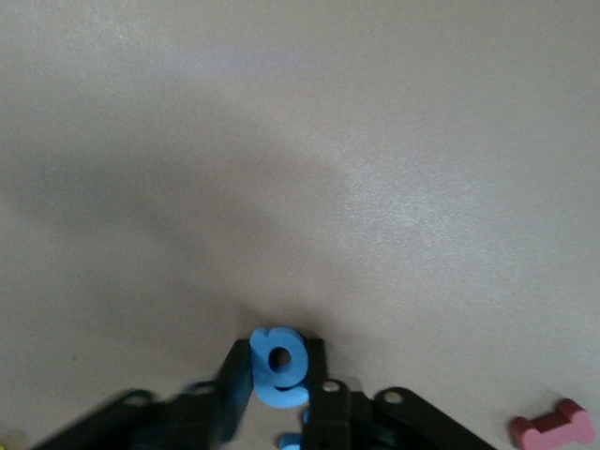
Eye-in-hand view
distance from camera to the blue letter @ (278,368)?
5.9 inches
Where along the depth axis is the point at (204,339), counting from the camera?
6.0 inches
Camera distance of the point at (303,195)?
5.9 inches
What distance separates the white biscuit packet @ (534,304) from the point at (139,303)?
I can't answer that: there isn't a white biscuit packet in the photo.
